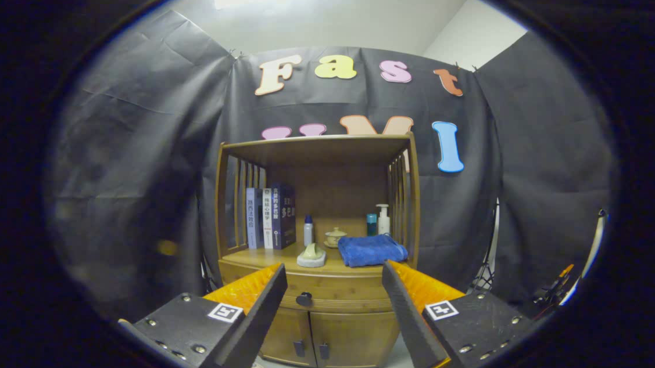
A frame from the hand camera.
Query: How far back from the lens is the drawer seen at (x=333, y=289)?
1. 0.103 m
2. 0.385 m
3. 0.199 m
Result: 2.
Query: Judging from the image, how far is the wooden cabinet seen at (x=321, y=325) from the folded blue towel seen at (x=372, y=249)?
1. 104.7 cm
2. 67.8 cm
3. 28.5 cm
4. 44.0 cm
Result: 3.
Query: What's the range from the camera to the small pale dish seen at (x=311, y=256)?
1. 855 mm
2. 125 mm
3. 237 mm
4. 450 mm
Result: 4.
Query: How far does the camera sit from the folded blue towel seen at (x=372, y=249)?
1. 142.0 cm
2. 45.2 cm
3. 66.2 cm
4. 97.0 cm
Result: 2.
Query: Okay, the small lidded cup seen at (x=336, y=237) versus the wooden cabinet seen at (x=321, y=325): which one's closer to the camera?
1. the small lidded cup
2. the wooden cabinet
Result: 2.
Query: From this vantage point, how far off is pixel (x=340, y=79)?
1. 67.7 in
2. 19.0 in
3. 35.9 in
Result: 3.
